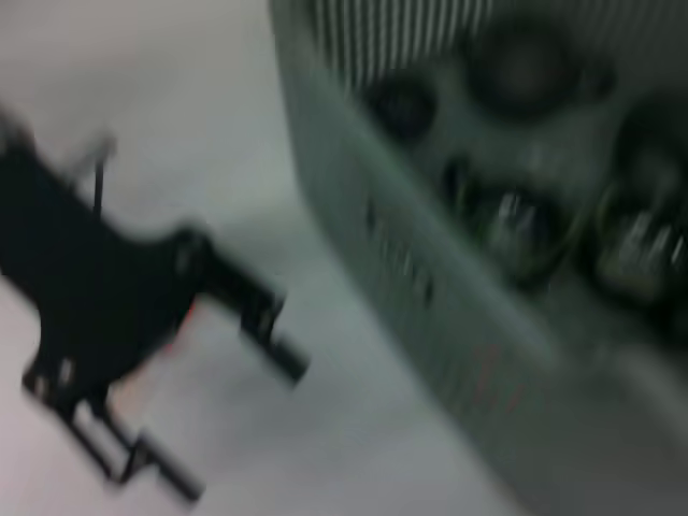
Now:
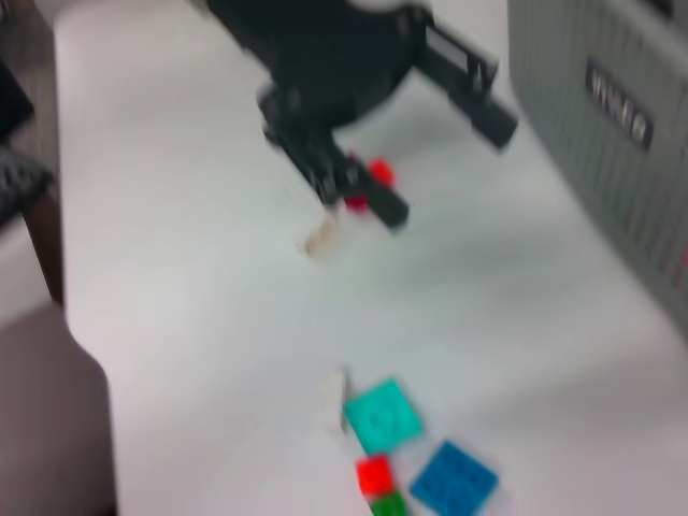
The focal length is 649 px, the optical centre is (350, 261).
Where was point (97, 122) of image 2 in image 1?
out of view
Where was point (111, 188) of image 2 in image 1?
out of view
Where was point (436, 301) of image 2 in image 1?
[254, 452]
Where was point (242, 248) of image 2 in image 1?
[27, 419]
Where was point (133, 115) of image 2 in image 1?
out of view
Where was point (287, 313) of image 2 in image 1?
[91, 494]
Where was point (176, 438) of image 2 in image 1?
out of view
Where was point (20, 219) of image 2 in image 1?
out of view
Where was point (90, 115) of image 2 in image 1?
out of view
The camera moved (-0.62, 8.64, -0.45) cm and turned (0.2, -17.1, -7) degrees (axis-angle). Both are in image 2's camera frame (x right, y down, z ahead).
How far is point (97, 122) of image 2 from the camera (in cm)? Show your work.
Match in image 1: out of view, so can't triangulate
Depth by eye ≈ 53.6 cm
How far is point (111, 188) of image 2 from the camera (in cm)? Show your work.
Match in image 1: out of view, so can't triangulate
Depth by eye ≈ 48.7 cm
